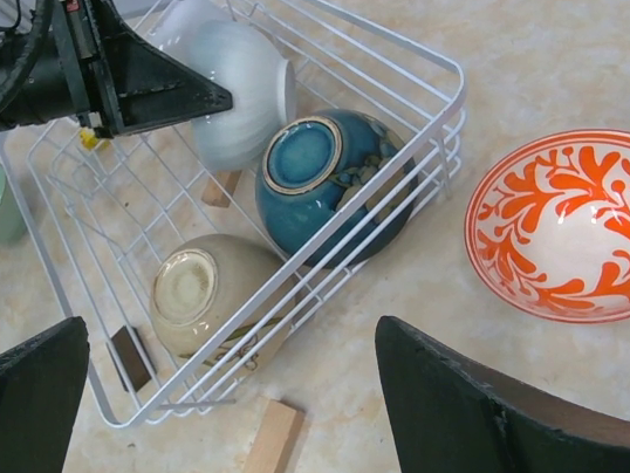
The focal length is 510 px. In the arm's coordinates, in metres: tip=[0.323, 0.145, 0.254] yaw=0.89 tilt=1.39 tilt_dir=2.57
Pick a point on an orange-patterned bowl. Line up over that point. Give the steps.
Orange-patterned bowl: at (590, 225)
Going straight down, the gripper lands at: (427, 437)
Gap right in the picture ~ 0.123 m
Gap up in the picture ~ 0.111 m
Picture right, in the arm's axes = (cos(yaw), sin(yaw)) = (cos(0.89), sin(0.89)) = (0.629, 0.777)
Picture up, in the arm's axes = (-sin(yaw), cos(yaw)) = (-0.777, 0.629)
Move = gap right * picture right + gap up * picture up = 0.123 * (0.629, 0.777) + 0.111 * (-0.777, 0.629) = (-0.009, 0.165) m
Target = tip + move = (0.323, 0.145) + (-0.009, 0.165) = (0.314, 0.310) m
Distance to move = sqrt((-0.009)**2 + 0.165**2) = 0.165 m
Already lined up (within 0.02 m)? 0.165 >= 0.02, so no
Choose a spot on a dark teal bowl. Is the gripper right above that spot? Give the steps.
Dark teal bowl: at (323, 178)
Going straight down, the gripper lands at: (427, 437)
Gap right in the picture ~ -0.018 m
Gap up in the picture ~ 0.150 m
Picture right, in the arm's axes = (cos(yaw), sin(yaw)) = (cos(0.89), sin(0.89)) = (0.629, 0.777)
Picture up, in the arm's axes = (-sin(yaw), cos(yaw)) = (-0.777, 0.629)
Move = gap right * picture right + gap up * picture up = -0.018 * (0.629, 0.777) + 0.150 * (-0.777, 0.629) = (-0.128, 0.080) m
Target = tip + move = (0.323, 0.145) + (-0.128, 0.080) = (0.195, 0.225) m
Distance to move = sqrt((-0.128)**2 + 0.080**2) = 0.151 m
Lined up (within 0.02 m)? 0.151 >= 0.02, so no
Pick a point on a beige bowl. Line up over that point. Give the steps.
Beige bowl: at (198, 288)
Going straight down, the gripper lands at: (427, 437)
Gap right in the picture ~ -0.121 m
Gap up in the picture ~ 0.098 m
Picture right, in the arm's axes = (cos(yaw), sin(yaw)) = (cos(0.89), sin(0.89)) = (0.629, 0.777)
Picture up, in the arm's axes = (-sin(yaw), cos(yaw)) = (-0.777, 0.629)
Move = gap right * picture right + gap up * picture up = -0.121 * (0.629, 0.777) + 0.098 * (-0.777, 0.629) = (-0.152, -0.032) m
Target = tip + move = (0.323, 0.145) + (-0.152, -0.032) = (0.171, 0.113) m
Distance to move = sqrt((-0.152)**2 + (-0.032)**2) = 0.155 m
Already lined up (within 0.02 m)? 0.155 >= 0.02, so no
